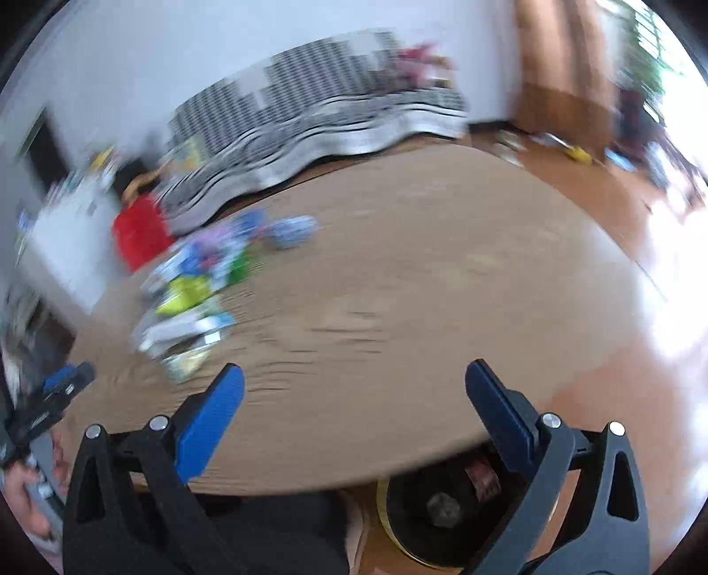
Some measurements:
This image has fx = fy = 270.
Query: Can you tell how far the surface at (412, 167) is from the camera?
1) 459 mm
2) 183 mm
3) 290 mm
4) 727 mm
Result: 1) 459 mm
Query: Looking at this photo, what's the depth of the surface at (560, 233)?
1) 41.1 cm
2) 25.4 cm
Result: 2) 25.4 cm
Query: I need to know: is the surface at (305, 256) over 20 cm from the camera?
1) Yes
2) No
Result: 1) Yes
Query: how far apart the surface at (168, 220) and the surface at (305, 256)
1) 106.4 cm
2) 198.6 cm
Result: 1) 106.4 cm
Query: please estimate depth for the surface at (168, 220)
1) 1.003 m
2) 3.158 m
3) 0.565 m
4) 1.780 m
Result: 1) 1.003 m
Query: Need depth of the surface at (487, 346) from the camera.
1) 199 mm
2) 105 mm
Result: 1) 199 mm
